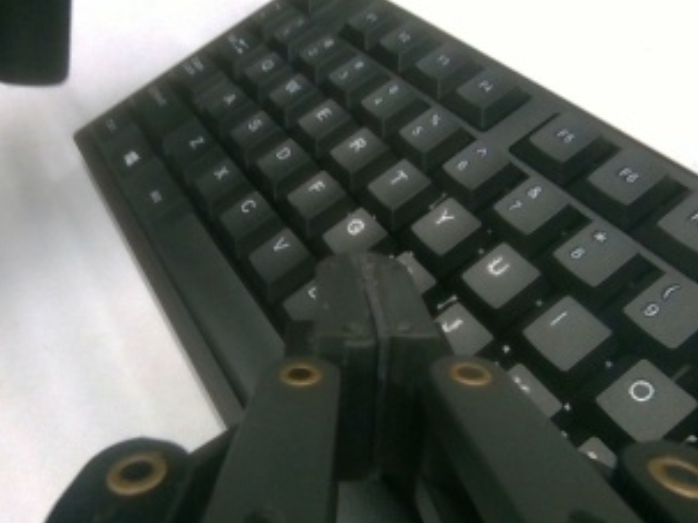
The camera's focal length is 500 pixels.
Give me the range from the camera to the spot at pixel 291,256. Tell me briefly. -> Its depth is about 135 mm.
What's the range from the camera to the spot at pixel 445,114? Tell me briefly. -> Around 152 mm.
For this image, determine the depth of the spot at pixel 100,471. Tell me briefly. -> Depth: 53 mm.
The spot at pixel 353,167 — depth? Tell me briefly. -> It's 146 mm away.
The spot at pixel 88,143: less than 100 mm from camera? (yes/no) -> no
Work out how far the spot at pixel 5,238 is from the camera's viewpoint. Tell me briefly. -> The depth is 187 mm.
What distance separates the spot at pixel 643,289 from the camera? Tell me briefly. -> I'd say 113 mm.
